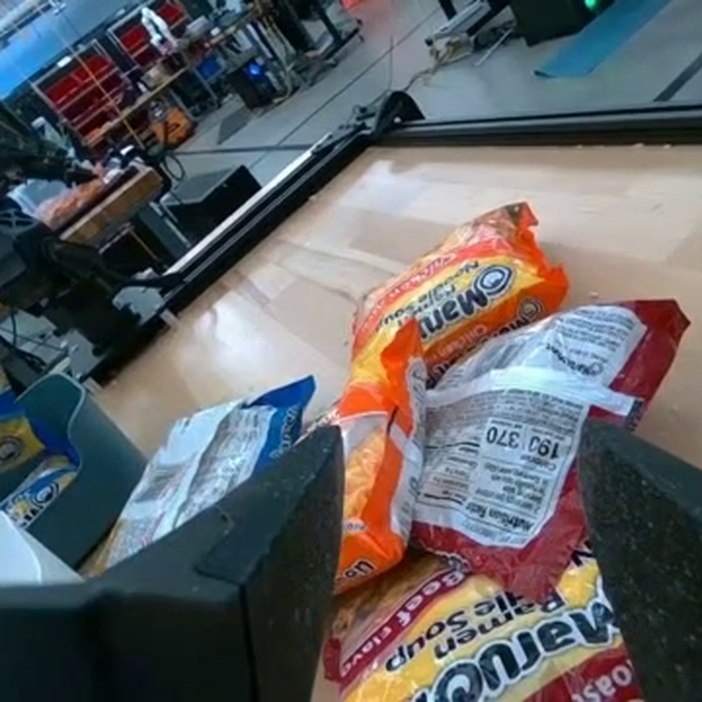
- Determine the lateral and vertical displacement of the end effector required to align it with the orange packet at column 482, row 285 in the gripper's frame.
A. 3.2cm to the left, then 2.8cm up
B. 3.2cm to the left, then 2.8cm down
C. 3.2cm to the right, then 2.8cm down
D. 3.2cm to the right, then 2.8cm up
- C. 3.2cm to the right, then 2.8cm down
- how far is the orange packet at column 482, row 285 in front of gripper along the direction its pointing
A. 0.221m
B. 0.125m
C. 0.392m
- A. 0.221m
